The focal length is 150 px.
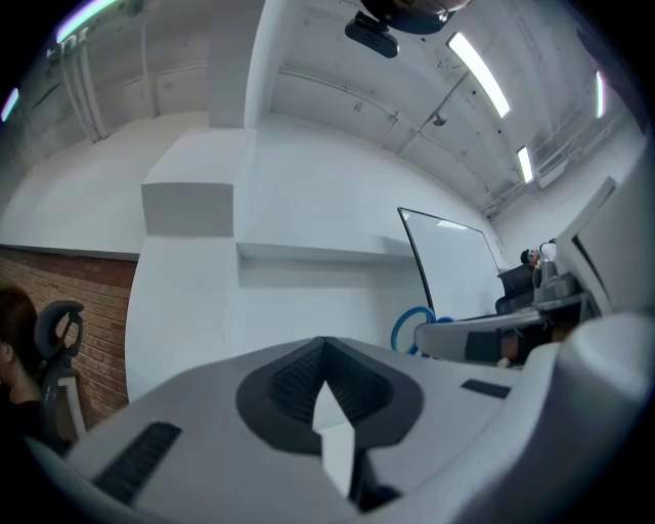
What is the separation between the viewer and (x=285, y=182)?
0.81 meters

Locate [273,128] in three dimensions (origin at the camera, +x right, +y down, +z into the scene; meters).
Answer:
(-0.468, -1.157, 1.046)

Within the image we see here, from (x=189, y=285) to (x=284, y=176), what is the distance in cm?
74.3

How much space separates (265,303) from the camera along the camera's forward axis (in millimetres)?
667

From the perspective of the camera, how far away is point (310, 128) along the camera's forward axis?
4.130 ft

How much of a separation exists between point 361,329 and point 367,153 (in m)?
1.69

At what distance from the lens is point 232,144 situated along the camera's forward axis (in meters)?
0.56

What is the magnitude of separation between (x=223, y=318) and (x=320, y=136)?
5.343 feet

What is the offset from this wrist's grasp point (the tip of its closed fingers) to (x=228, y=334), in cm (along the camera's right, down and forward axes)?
(-34.7, 19.4, 33.6)

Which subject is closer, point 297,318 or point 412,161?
point 297,318

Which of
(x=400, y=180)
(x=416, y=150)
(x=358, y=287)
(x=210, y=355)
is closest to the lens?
(x=210, y=355)

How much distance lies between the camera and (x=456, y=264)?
2.636 feet

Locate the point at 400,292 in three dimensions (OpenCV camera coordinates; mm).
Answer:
(492, 205, 979)

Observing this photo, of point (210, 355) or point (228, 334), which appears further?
point (228, 334)

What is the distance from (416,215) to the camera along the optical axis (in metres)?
0.86

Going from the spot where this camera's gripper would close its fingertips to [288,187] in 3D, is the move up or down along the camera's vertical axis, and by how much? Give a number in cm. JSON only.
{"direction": "up", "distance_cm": 46.9}

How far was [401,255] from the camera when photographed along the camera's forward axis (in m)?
0.90

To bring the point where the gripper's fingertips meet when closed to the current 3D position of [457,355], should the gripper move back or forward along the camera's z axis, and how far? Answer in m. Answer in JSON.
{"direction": "back", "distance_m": 0.030}

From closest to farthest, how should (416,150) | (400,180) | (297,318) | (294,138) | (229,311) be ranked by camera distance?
(229,311) → (297,318) → (294,138) → (400,180) → (416,150)

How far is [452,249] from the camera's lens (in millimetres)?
850

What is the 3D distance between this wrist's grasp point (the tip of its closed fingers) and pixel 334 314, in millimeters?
686

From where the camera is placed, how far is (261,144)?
89.5 cm

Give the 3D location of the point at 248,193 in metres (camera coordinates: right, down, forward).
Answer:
(-0.398, -0.341, 0.684)

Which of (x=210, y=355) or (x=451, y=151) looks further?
(x=451, y=151)

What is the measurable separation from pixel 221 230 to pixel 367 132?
197.4 centimetres

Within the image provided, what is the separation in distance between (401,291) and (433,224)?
19.41 inches

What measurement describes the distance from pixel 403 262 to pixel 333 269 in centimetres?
51.7
